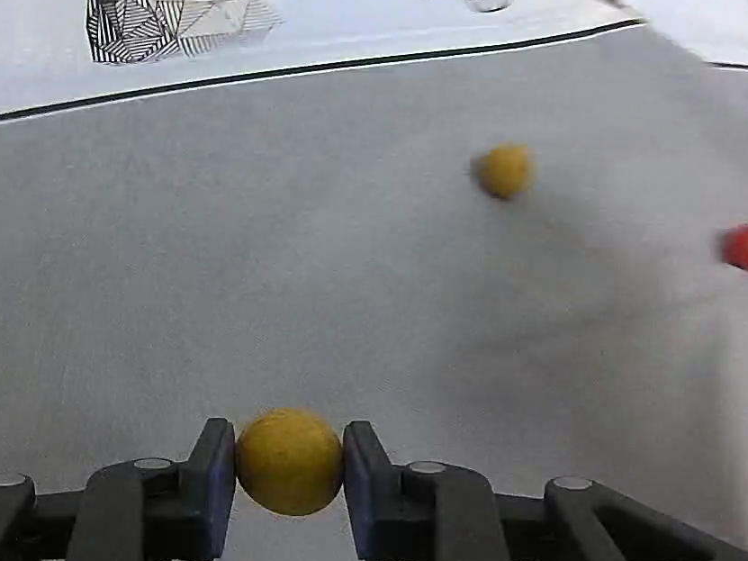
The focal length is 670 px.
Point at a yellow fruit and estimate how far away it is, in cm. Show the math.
Pixel: (289, 460)
Opposite edges: (289, 408), (289, 516)
Size in pixels = 516 − 408 = 108 px
True size ≈ 2.2 cm
Distance = focal length × true size / size in pixels = 670 × 2.2 / 108 = 13.6 cm
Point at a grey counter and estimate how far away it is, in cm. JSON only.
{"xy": [42, 303], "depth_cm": 29.3}
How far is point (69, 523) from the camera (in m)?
0.09
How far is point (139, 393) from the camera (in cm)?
27.6
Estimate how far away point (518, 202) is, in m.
0.35
